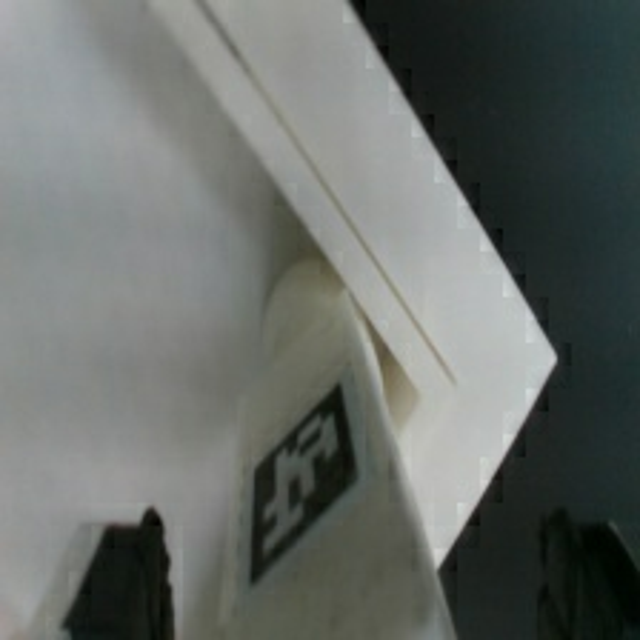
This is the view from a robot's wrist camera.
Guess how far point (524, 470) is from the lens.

That's 16.2 cm.

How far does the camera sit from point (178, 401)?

Estimated at 14.3 cm.

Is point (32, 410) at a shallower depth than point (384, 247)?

no

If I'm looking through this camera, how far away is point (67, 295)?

The depth is 13.3 cm.

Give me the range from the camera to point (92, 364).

13.8 cm, roughly.

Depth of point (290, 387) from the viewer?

It's about 10.1 cm away.

